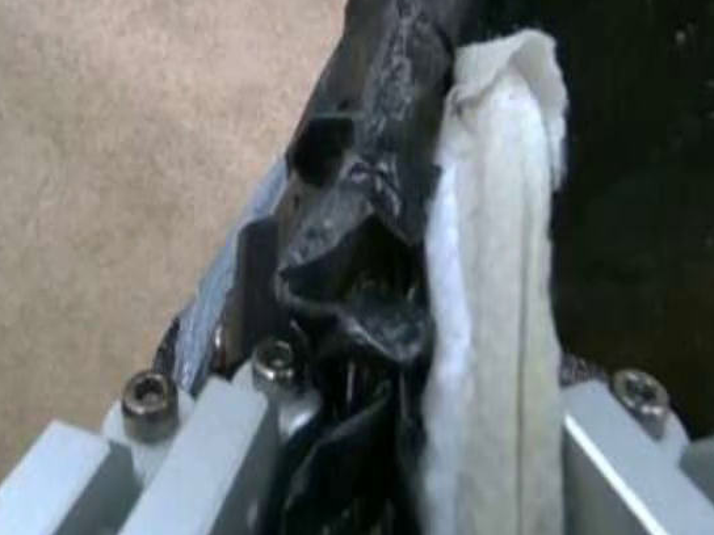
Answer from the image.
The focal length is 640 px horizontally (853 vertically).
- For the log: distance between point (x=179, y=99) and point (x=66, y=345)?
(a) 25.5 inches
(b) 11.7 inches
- b
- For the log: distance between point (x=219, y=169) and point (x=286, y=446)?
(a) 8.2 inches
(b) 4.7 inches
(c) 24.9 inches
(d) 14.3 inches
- c
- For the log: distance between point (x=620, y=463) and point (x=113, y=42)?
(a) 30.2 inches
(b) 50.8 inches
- a
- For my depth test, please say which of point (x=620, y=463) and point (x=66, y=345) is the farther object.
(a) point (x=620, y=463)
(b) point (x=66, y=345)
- b
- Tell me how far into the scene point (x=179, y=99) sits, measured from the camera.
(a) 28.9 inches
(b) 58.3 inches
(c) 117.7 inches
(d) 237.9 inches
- a
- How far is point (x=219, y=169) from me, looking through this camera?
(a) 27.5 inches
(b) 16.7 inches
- a
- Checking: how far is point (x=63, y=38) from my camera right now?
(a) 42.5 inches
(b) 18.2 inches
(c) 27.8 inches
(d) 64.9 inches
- c
